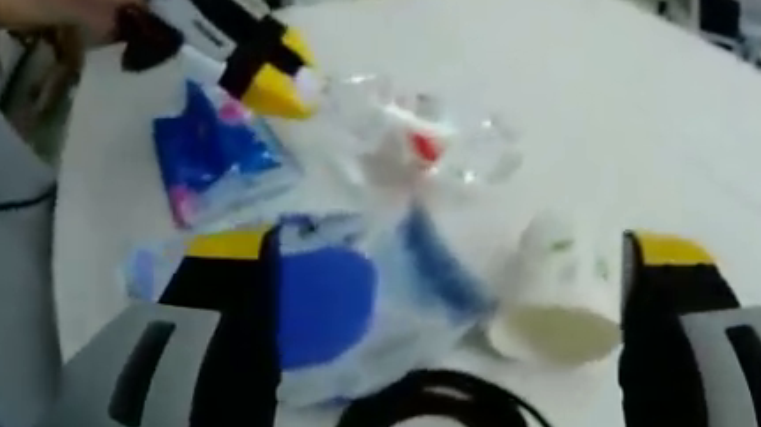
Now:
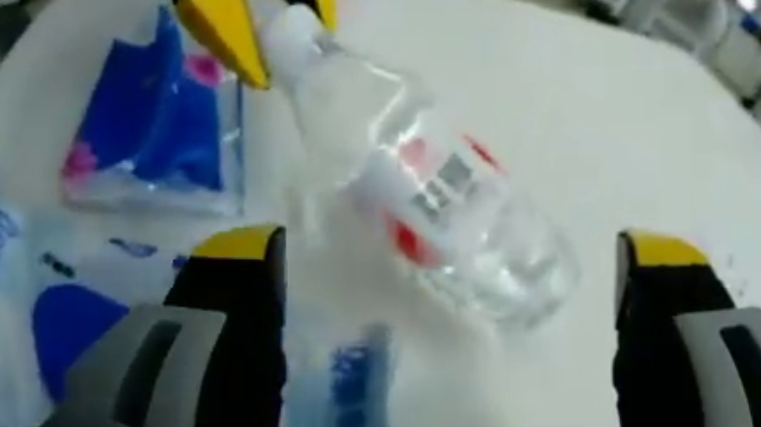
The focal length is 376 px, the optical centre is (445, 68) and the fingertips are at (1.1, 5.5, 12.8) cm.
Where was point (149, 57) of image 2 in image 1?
[190, 118]
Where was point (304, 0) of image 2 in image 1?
[300, 64]
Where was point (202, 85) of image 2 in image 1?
[230, 123]
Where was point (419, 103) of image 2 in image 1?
[388, 87]
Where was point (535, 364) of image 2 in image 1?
[521, 196]
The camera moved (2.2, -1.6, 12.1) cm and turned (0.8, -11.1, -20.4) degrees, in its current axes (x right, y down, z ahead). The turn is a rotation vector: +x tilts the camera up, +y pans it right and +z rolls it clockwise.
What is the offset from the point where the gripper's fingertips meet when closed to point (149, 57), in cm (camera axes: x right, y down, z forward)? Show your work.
Match in image 1: (190, 118)
Lens distortion: too large to triangulate
Estimated depth: about 18.7 cm
Right of the camera: about -19.1 cm
Down from the camera: about -0.7 cm
Offset = (right, down, depth) - fingertips = (-19.1, -0.7, 18.7) - (1.1, 5.5, 12.8) = (-20.2, -6.2, 5.9) cm
Between the fingers? no
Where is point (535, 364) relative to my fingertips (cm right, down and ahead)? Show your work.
Match in image 1: (521, 196)
Lens distortion: too large to triangulate
Estimated depth: about 14.2 cm
Right of the camera: about 4.6 cm
Down from the camera: about 15.0 cm
Offset = (right, down, depth) - fingertips = (4.6, 15.0, 14.2) - (1.1, 5.5, 12.8) = (3.5, 9.5, 1.4) cm
Between the fingers? no
